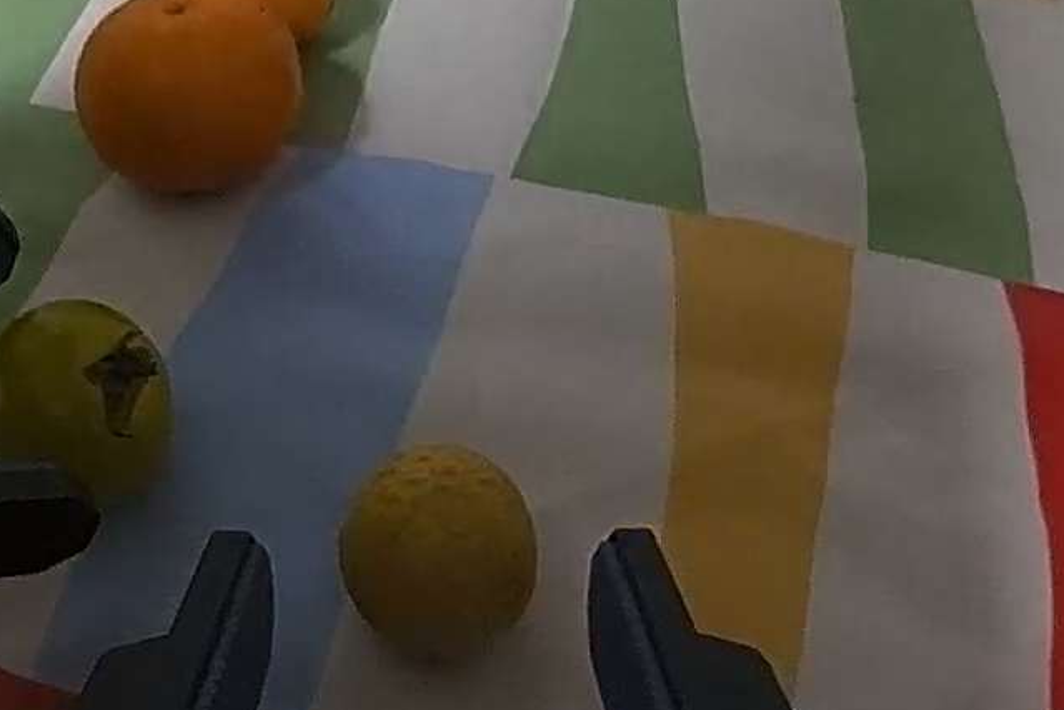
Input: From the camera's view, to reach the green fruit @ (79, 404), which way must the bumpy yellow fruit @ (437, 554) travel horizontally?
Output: Left
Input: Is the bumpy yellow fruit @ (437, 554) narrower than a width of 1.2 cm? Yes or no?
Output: No
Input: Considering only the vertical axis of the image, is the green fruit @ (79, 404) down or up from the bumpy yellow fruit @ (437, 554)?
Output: Up
